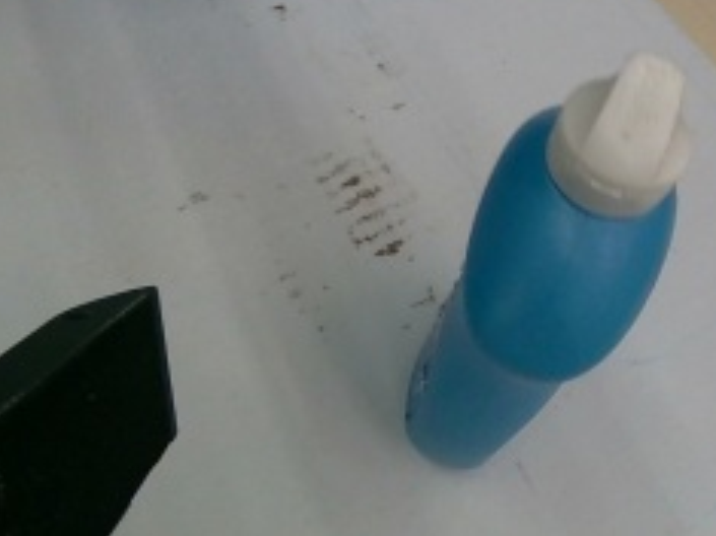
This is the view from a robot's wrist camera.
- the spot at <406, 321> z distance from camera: 328 millimeters
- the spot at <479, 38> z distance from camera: 417 millimeters
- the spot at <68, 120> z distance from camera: 373 millimeters
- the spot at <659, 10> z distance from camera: 438 millimeters
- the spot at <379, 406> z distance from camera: 308 millimeters
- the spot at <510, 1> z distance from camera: 434 millimeters
